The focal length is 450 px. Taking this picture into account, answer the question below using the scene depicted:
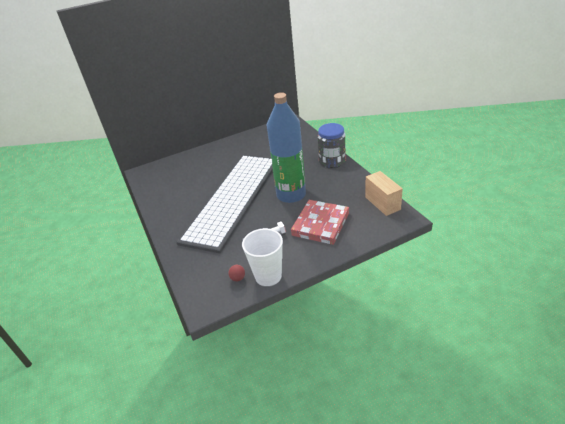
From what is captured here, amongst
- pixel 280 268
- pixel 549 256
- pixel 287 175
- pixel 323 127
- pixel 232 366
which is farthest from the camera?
pixel 549 256

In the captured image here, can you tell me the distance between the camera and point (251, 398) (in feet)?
6.035

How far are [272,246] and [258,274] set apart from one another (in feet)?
0.252

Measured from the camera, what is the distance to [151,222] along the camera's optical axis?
1.284 metres

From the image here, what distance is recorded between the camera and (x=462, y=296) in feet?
6.970

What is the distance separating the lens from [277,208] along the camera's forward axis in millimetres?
1274

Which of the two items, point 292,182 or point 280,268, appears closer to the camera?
point 280,268

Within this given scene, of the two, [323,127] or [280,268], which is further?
[323,127]

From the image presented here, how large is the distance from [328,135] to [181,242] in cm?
52.8

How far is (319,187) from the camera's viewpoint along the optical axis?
4.369 ft

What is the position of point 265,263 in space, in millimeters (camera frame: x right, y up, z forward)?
(-38, -113, 989)

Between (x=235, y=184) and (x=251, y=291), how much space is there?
1.382ft

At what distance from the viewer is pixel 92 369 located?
2024 mm

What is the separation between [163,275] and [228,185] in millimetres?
679

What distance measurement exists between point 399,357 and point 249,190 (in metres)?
1.082

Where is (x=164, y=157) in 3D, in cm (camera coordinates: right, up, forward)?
(-41.3, 18.8, 155.8)

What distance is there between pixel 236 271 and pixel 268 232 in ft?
0.393

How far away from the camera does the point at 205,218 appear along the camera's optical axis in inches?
49.17

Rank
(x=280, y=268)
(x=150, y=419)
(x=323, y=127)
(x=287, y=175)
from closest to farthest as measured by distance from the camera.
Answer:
1. (x=280, y=268)
2. (x=287, y=175)
3. (x=323, y=127)
4. (x=150, y=419)

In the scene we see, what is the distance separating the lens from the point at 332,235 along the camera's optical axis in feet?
3.711

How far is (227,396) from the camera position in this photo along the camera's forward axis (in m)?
1.858

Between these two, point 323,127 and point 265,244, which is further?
point 323,127

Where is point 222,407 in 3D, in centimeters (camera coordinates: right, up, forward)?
(-24.6, -79.7, 182.2)
